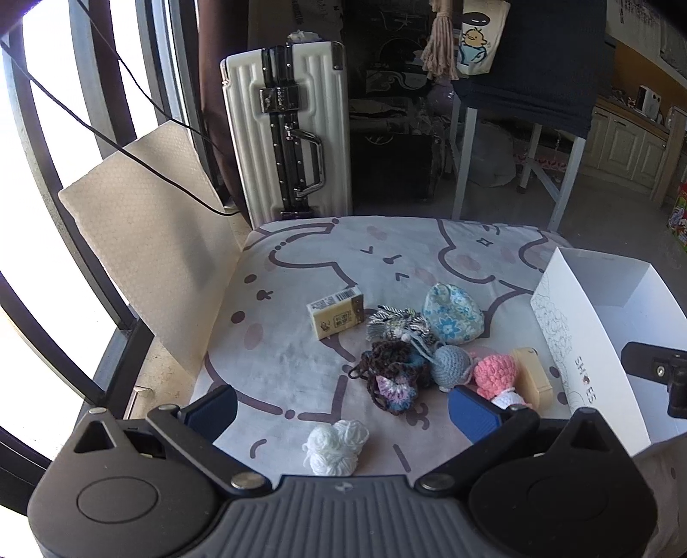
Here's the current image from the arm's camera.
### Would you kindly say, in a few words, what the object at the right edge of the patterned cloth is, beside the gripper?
An open white box

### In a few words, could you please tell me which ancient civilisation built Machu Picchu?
The Inca civilisation

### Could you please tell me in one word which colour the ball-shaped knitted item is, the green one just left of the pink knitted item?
Grey

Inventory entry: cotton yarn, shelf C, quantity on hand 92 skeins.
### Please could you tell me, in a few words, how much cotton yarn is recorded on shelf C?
92 skeins

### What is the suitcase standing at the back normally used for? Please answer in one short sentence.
It is normally used for carrying clothes and belongings when travelling.

### Can you tell how far the grey-blue crochet ball at (451, 365) is from the camera, in cm?
34.9 centimeters.

